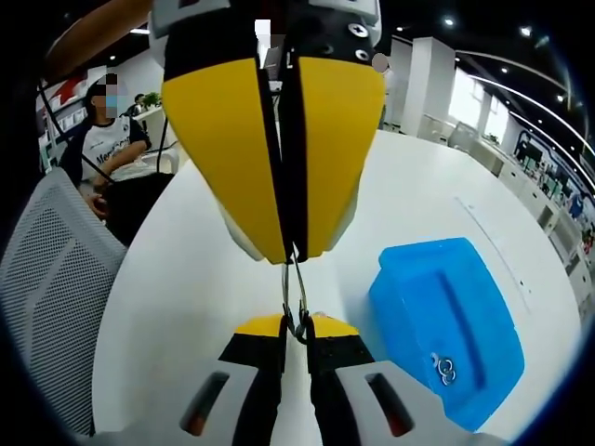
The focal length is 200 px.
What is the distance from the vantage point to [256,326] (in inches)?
3.48

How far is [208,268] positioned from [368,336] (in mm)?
161

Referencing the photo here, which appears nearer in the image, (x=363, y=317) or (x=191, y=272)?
(x=363, y=317)

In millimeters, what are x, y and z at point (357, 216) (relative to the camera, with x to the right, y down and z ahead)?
(76, -14, 249)

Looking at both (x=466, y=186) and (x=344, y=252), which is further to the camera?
(x=466, y=186)

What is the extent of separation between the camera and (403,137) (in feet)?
1.999

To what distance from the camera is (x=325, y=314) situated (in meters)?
0.152

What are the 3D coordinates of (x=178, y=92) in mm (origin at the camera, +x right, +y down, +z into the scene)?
(-25, -28, 27)

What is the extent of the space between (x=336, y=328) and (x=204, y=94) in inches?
4.02

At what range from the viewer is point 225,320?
14.3 cm

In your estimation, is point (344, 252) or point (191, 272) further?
point (344, 252)

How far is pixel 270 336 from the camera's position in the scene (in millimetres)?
80

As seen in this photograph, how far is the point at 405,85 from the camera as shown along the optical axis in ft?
9.812

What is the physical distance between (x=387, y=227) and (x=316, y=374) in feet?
0.706

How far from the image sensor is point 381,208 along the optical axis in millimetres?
266

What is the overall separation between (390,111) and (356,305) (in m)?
4.627

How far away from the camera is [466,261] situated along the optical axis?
14.9 cm

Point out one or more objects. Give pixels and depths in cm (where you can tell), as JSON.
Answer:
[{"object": "blue rectangular plastic container", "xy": [423, 279], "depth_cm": 17.5}, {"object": "thin silver metal tweezers", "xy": [296, 291]}]
